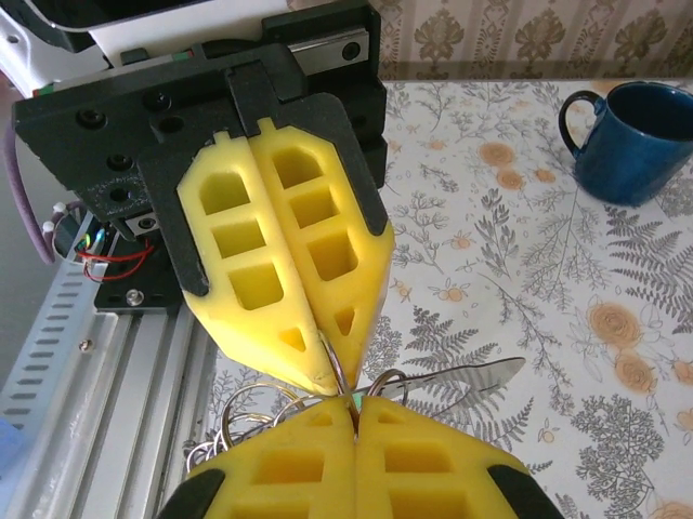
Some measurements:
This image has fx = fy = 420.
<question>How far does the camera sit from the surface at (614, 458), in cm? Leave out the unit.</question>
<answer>28.3</answer>
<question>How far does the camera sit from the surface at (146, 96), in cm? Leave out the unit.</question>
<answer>10.7</answer>
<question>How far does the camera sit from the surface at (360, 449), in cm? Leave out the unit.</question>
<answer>6.9</answer>
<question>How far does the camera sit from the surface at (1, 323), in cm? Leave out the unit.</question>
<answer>34.5</answer>
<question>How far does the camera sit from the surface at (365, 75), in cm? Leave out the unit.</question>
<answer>14.0</answer>
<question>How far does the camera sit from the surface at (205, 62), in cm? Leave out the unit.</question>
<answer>10.9</answer>
